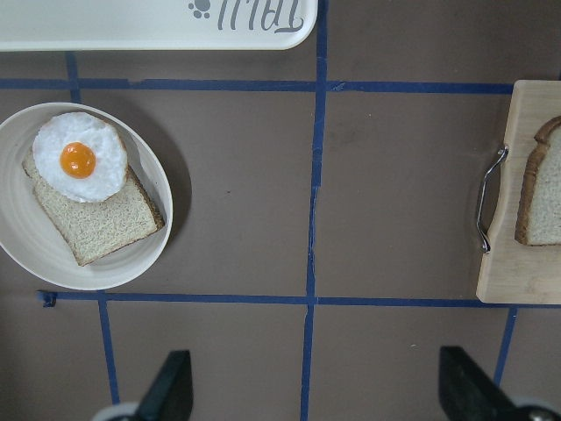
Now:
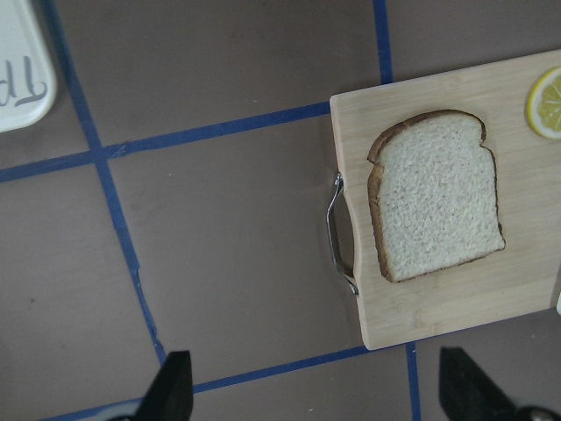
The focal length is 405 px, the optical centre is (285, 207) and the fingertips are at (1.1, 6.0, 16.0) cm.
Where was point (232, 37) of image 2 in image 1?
[455, 15]
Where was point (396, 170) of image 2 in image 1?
[558, 150]
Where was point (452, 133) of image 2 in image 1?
out of view
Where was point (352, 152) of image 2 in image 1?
[524, 128]
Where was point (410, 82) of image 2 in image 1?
out of view
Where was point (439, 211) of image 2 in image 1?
out of view
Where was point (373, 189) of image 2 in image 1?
[535, 163]
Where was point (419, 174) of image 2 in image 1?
out of view
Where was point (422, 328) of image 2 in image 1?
[532, 294]
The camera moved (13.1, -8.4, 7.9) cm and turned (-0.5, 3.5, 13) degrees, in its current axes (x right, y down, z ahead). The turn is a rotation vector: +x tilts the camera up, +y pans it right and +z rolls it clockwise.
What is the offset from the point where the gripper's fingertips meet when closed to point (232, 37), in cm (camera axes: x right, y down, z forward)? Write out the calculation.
Match in image 1: (455, 15)
Lens distortion: small
Without the rotation = (455, 15) rotated by (0.5, -3.5, -13) degrees = (381, -16)
Shift in x = 381 - 232 = 149 px
Pixels from centre = 381 - 285 = 96 px
Depth = (focal length * move right - pixels from centre * move ahead) / shift = (405 * 13.1 - 96 * 7.9) / 149 = (5305.5 - 758.4) / 149 = 4547.1 / 149 = 30.5 cm
Right of the camera = (x - centre x) * depth / focal length = (232 - 285) * 30.5 / 405 = -4.0 cm
Down from the camera = (y - centre y) * depth / focal length = (37 - 207) * 30.5 / 405 = -12.8 cm
Offset = (right, down, depth) - fingertips = (-4.0, -12.8, 30.5) - (1.1, 6.0, 16.0) = (-5.1, -18.8, 14.5) cm
Would the fingertips close on that exact spot? no
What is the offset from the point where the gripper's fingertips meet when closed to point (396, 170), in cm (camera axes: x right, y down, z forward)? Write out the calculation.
Match in image 1: (558, 150)
Lens distortion: small
Without the rotation = (558, 150) rotated by (0.5, -3.5, -13) degrees = (505, 93)
Shift in x = 505 - 396 = 109 px
Pixels from centre = 505 - 285 = 220 px
Depth = (focal length * move right - pixels from centre * move ahead) / shift = (405 * 13.1 - 220 * 7.9) / 109 = (5305.5 - 1738) / 109 = 3567.5 / 109 = 32.7 cm
Right of the camera = (x - centre x) * depth / focal length = (396 - 285) * 32.7 / 405 = 9.0 cm
Down from the camera = (y - centre y) * depth / focal length = (170 - 207) * 32.7 / 405 = -3.0 cm
Offset = (right, down, depth) - fingertips = (9.0, -3.0, 32.7) - (1.1, 6.0, 16.0) = (7.9, -9.0, 16.7) cm
Would the fingertips close on that exact spot? no
